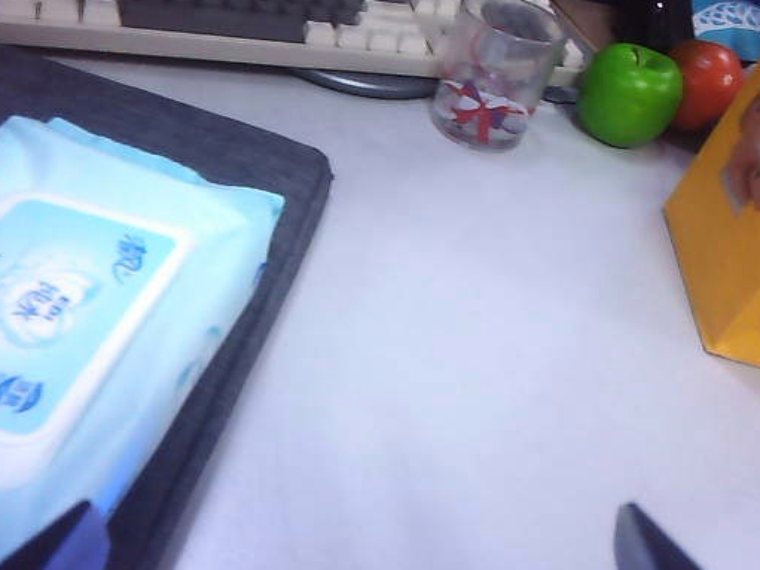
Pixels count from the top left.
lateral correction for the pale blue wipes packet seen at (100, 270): left
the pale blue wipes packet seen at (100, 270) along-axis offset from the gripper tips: 13.3 centimeters
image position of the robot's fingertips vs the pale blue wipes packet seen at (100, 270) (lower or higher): lower
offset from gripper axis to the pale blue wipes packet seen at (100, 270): left by 10.2 centimeters / down by 4.2 centimeters
